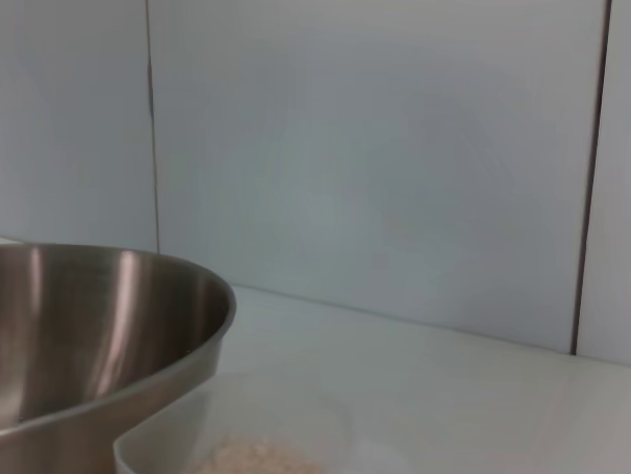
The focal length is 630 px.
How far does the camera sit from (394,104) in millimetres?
484

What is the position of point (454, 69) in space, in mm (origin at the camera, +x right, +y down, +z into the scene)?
(100, -121, 454)

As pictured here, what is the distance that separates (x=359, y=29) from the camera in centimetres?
48.3

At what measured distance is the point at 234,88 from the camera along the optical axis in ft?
1.832

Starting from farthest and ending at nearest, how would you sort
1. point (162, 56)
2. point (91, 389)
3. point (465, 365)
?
point (162, 56), point (465, 365), point (91, 389)

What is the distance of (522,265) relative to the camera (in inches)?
18.29

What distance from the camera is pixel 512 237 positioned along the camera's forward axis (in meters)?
0.463

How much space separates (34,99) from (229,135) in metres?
0.274

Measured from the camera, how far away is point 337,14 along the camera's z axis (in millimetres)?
489

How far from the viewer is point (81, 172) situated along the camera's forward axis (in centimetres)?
69.1

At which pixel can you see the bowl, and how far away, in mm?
(84, 330), 347 mm

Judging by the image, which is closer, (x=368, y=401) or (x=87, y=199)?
(x=368, y=401)

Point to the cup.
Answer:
[229, 431]

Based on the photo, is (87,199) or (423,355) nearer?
(423,355)

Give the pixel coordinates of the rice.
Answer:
(251, 466)

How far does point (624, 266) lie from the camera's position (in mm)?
430

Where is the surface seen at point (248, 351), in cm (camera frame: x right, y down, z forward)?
(-4.8, 8.2, 45.3)

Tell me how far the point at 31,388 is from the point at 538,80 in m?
0.366

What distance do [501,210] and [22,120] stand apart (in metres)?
0.549

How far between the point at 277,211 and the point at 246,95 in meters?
0.106
